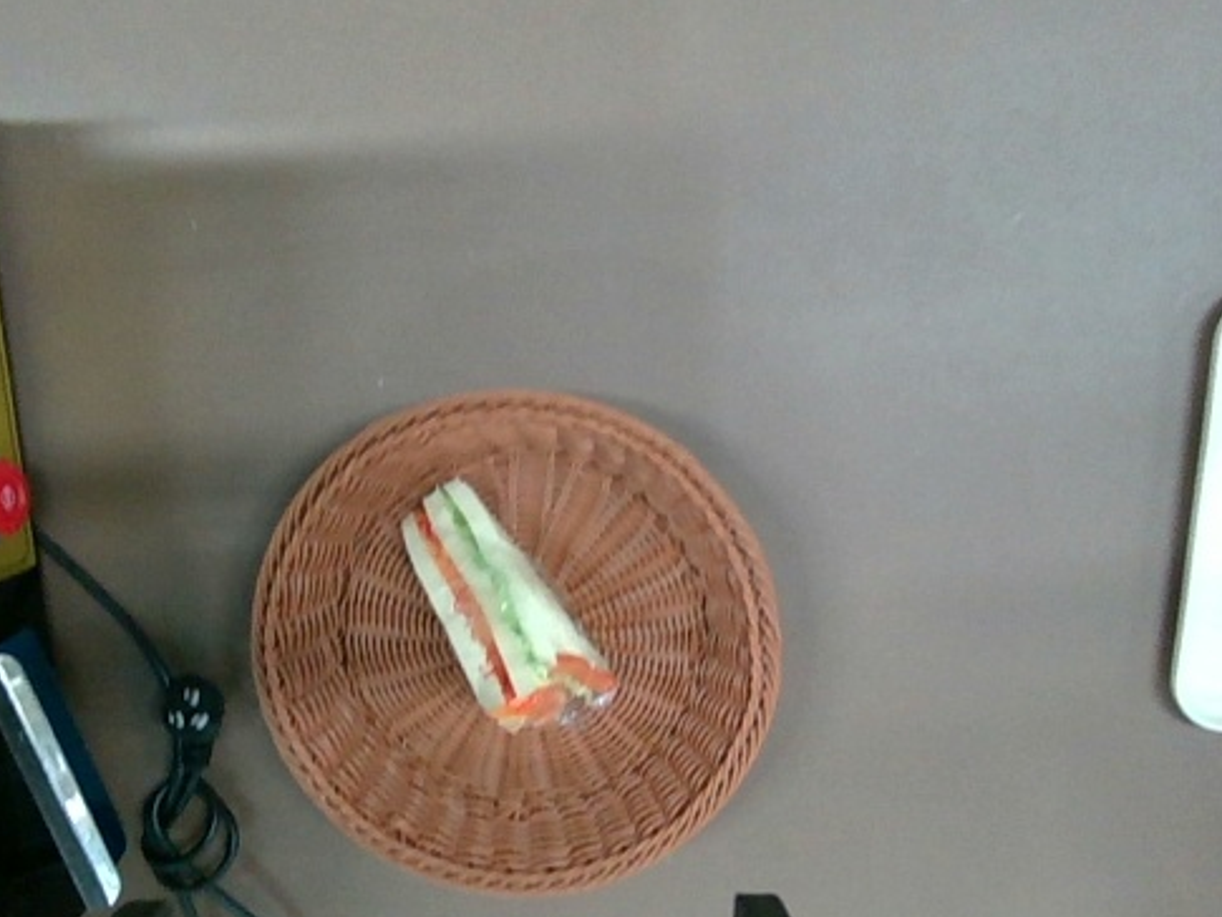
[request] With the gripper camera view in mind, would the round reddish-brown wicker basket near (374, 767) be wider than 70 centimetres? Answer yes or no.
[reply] No
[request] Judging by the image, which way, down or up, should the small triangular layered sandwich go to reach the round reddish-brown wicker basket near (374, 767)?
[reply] Down
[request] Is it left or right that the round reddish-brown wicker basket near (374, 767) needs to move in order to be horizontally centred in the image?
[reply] Right
